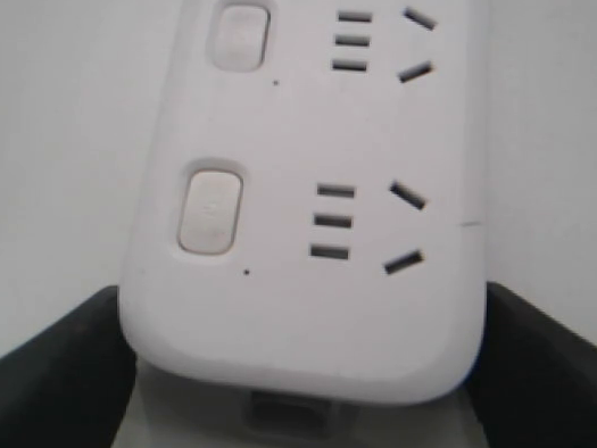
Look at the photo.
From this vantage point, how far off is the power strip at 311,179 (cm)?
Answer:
Somewhere near 10 cm.
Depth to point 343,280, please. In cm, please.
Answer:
The camera is 9 cm from point 343,280.
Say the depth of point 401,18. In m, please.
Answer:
Roughly 0.11 m.
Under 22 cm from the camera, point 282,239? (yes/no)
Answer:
yes
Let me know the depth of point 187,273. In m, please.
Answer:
I'd say 0.09 m.
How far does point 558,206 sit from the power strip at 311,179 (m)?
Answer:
It's about 0.08 m.
